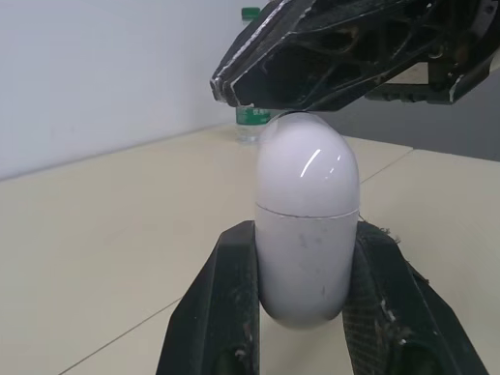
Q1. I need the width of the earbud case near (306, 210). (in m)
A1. 0.020 m.

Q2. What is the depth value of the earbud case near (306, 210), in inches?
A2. 2.7 in.

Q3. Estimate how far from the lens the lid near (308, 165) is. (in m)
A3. 0.070 m.

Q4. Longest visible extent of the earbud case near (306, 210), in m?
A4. 0.044 m.

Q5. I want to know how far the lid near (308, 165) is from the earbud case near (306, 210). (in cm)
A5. 0.8 cm.

